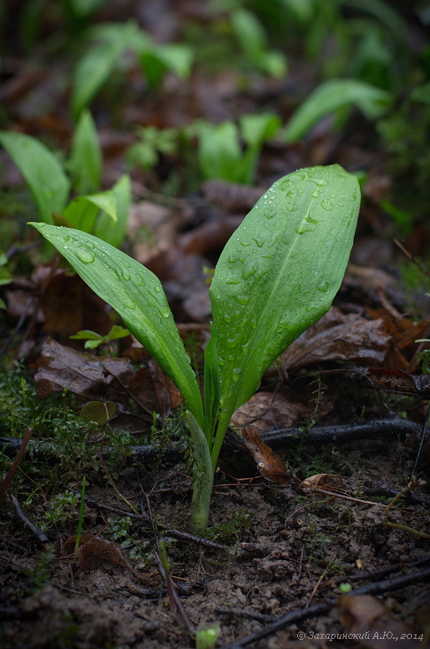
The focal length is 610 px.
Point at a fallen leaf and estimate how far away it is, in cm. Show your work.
Position in the image: (104, 379)
Edges: (36, 363), (180, 396)
Apparent size = √((180 - 36)² + (396 - 363)²) = 148 px
Physical size ≈ 7.1 cm
Distance from the camera = focal length × physical size / apparent size = 610 × 7.1 / 148 = 29.3 cm
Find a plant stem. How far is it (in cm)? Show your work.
Position in the image: (200, 477)
Edges: (188, 410), (203, 528)
Apparent size = √((203 - 188)² + (528 - 410)²) = 119 px
Physical size ≈ 4.7 cm
Distance from the camera = focal length × physical size / apparent size = 610 × 4.7 / 119 = 24.1 cm
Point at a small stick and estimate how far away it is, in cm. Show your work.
Position in the image: (146, 518)
Edges: (60, 483), (225, 549)
Apparent size = √((225 - 60)² + (549 - 483)²) = 178 px
Physical size ≈ 7.1 cm
Distance from the camera = focal length × physical size / apparent size = 610 × 7.1 / 178 = 24.3 cm
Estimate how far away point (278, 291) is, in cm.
24.7
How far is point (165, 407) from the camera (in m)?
0.293
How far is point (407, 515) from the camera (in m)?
0.246
